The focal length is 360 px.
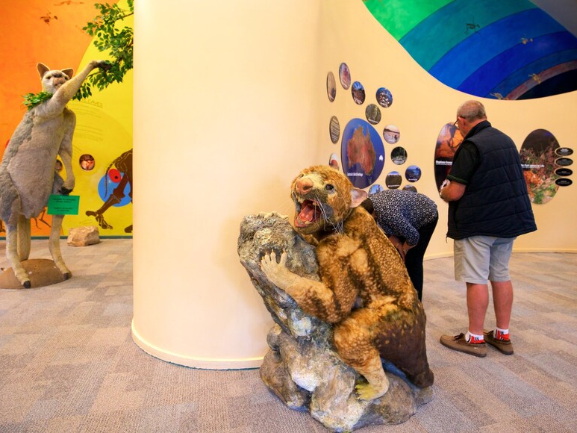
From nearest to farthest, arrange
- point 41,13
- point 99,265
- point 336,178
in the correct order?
point 336,178 < point 99,265 < point 41,13

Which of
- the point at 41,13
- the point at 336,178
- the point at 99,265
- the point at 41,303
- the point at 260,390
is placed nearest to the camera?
the point at 336,178

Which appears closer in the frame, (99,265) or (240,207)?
(240,207)

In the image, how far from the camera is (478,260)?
7.60ft

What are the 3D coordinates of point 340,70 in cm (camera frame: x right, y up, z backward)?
(58, 161, -393)

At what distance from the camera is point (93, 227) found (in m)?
6.26

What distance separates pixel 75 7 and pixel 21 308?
216 inches

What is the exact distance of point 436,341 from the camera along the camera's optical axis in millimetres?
2588

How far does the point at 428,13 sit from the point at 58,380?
7.38 metres

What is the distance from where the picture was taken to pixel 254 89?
1953 mm

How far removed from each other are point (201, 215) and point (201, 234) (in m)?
0.11

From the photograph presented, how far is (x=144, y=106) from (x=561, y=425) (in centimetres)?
275

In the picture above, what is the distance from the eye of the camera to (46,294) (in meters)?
3.45

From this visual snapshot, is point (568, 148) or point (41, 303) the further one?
point (568, 148)

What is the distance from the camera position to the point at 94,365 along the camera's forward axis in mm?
2132

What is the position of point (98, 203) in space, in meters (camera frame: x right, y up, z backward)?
(-3.46, 0.24, -6.58)

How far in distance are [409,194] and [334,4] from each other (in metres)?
2.36

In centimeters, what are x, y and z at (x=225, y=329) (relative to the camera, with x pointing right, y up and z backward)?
(-36, -65, -206)

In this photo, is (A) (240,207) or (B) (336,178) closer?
(B) (336,178)

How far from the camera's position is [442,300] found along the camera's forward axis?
3531mm

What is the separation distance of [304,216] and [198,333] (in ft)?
3.43

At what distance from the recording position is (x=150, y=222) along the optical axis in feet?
7.13

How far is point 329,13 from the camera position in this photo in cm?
317
